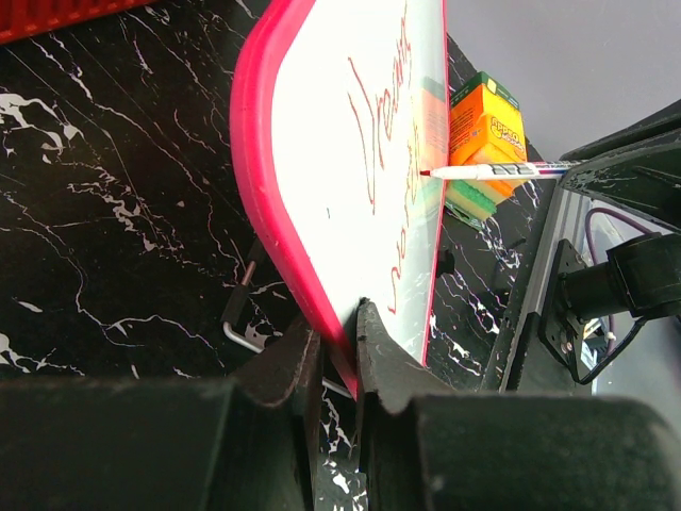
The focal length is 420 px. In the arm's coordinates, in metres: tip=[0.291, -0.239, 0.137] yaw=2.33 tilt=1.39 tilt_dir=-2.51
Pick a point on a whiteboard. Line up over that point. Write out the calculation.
Whiteboard: pixel (338, 122)
Where the gripper would land: (336, 313)
Error right in the image ≈ -0.032 m
Error up in the image ≈ 0.035 m
Image right, in the arm's axes = (cos(yaw), sin(yaw)) = (cos(2.33), sin(2.33)) = (-0.688, 0.725)
Image up, in the arm's axes = (-sin(yaw), cos(yaw)) = (-0.725, -0.688)
Move = error right * image right + error up * image up = -0.032 * (-0.688, 0.725) + 0.035 * (-0.725, -0.688) = (-0.003, -0.047) m
New position = tip + move = (0.291, -0.239) + (-0.003, -0.047) = (0.288, -0.286) m
Length of the move = sqrt((-0.003)^2 + (-0.047)^2) = 0.047 m
Lined up before the move (within 0.02 m)? 0.047 >= 0.02, so no
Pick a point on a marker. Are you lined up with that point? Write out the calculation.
Marker: pixel (540, 169)
Where the gripper would land: (336, 313)
Error right in the image ≈ 0.129 m
Error up in the image ≈ 0.113 m
Image right, in the arm's axes = (cos(yaw), sin(yaw)) = (cos(2.33), sin(2.33)) = (-0.688, 0.725)
Image up, in the arm's axes = (-sin(yaw), cos(yaw)) = (-0.725, -0.688)
Move = error right * image right + error up * image up = 0.129 * (-0.688, 0.725) + 0.113 * (-0.725, -0.688) = (-0.171, 0.016) m
New position = tip + move = (0.291, -0.239) + (-0.171, 0.016) = (0.120, -0.223) m
Length of the move = sqrt((-0.171)^2 + 0.016^2) = 0.172 m
Lined up (within 0.02 m)? 0.172 >= 0.02, so no
